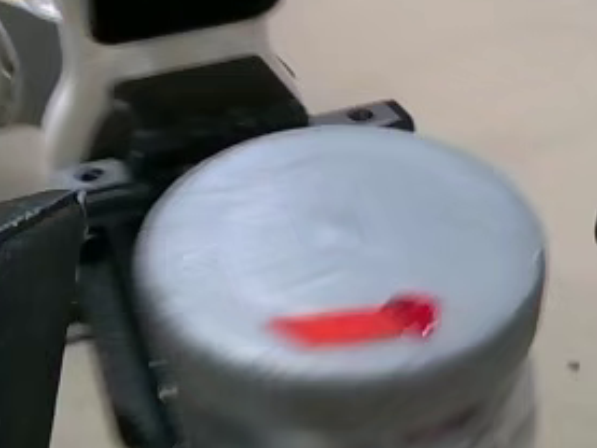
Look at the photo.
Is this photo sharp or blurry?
It is blurry, especially on the big object in front.
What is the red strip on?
The top of the silvery-grey object
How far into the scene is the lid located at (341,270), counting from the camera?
10.3 cm
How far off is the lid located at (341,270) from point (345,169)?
1.9 cm
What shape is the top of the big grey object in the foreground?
It is round, looking like an oval from this angle.
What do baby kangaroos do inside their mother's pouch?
They drink milk and grow until they are ready to live outside it.
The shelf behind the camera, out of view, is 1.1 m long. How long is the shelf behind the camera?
1.1 m
